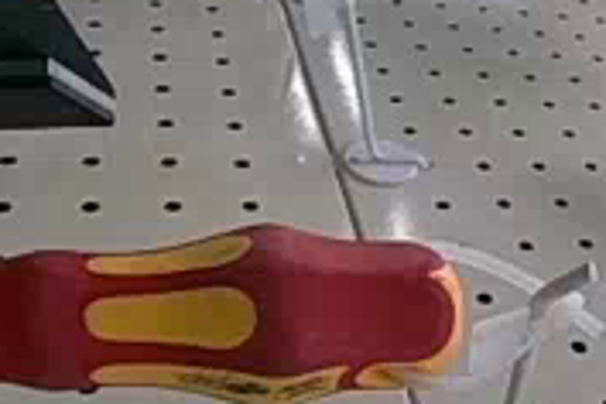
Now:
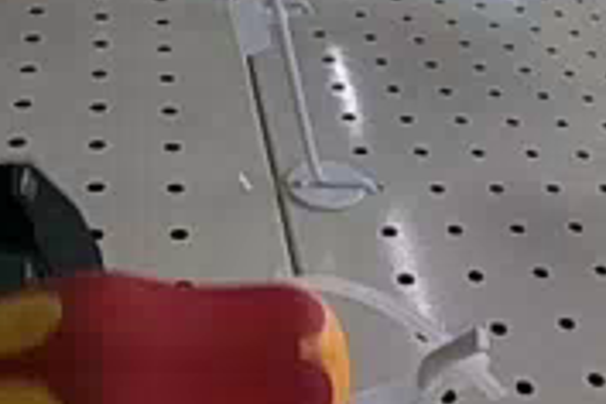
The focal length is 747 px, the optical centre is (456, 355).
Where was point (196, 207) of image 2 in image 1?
[263, 180]
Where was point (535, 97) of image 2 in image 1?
[568, 81]
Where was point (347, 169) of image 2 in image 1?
[400, 147]
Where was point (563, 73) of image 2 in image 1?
[592, 59]
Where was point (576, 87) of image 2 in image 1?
out of view
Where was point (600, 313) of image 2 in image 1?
out of view
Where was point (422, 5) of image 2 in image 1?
out of view
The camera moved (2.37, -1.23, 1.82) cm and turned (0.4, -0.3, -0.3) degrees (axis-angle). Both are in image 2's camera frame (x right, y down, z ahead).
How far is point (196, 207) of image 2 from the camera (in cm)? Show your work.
In image 1: (263, 180)
Lens distortion: small
Without the rotation = (263, 180) rotated by (-0.4, 0.3, 0.3) degrees = (268, 185)
Parallax in x = 268 - 196 = 72 px
Pixels from centre = 268 - 456 = -188 px
Depth = (focal length * move right - pixels from centre * move ahead) / parallax = (747 * 2.37 - (-188) * 1.82) / 72 = (1770.39 - (-342.16)) / 72 = 2112.55 / 72 = 29.3 cm
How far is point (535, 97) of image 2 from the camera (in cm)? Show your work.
In image 1: (568, 81)
Lens distortion: small
Without the rotation = (568, 81) rotated by (-0.4, 0.3, 0.3) degrees = (573, 87)
Parallax in x = 573 - 535 = 38 px
Pixels from centre = 573 - 456 = 117 px
Depth = (focal length * move right - pixels from centre * move ahead) / parallax = (747 * 2.37 - 117 * 1.82) / 38 = (1770.39 - 212.94) / 38 = 1557.45 / 38 = 41.0 cm
